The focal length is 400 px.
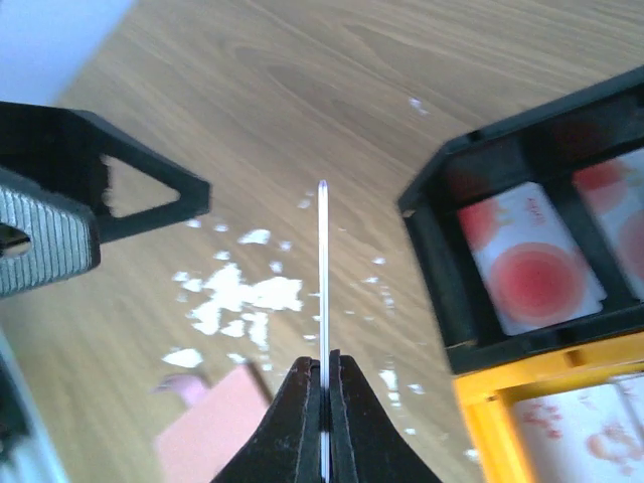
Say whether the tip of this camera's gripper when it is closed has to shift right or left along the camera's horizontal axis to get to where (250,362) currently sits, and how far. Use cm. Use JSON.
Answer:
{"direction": "left", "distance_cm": 5.9}

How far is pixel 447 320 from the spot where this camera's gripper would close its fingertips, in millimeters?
155

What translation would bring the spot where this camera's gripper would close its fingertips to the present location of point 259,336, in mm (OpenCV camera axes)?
(-52, 42, 219)

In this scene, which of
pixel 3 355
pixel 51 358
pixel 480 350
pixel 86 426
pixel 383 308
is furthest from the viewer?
pixel 3 355

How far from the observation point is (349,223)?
31.5 centimetres

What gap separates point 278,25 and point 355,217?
0.809 ft

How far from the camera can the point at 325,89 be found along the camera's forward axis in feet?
1.20

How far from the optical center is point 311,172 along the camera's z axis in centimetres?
34.4

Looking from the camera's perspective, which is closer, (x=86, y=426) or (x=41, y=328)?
(x=86, y=426)

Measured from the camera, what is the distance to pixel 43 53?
539 mm

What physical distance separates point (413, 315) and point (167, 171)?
7.32 inches

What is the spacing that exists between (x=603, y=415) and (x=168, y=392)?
308 millimetres

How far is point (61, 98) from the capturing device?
0.54 meters

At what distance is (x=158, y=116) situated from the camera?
17.53 inches

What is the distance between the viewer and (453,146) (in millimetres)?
218

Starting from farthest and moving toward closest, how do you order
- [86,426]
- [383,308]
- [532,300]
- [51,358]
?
[51,358]
[86,426]
[383,308]
[532,300]

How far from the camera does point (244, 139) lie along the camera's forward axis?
0.39 m

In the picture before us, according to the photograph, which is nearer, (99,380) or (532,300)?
(532,300)

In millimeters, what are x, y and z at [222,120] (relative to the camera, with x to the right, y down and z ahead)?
(-104, -126, 404)

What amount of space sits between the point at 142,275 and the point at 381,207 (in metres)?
0.24

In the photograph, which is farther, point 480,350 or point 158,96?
point 158,96

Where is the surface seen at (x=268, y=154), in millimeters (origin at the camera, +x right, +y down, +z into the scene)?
(-52, -83, 368)

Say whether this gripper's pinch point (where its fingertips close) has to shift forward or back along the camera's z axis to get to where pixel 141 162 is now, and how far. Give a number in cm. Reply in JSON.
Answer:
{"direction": "forward", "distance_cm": 7.8}

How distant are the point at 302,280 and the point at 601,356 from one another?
0.20m

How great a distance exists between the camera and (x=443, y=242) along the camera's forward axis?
244 millimetres

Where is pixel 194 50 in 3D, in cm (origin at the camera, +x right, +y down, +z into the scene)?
(-15.1, -22.5, 45.7)

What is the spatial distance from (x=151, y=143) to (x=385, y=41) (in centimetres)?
27.0
